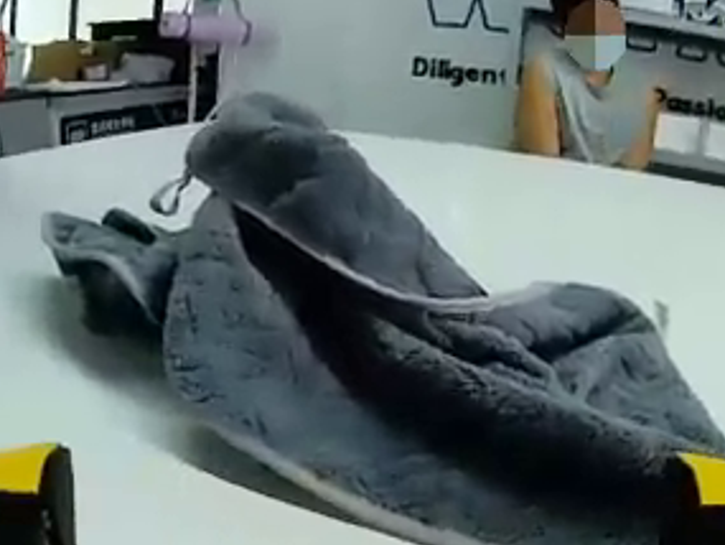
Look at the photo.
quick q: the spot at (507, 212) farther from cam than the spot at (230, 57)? no
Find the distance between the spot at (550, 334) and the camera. 0.305 meters
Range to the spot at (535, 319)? 0.306 meters
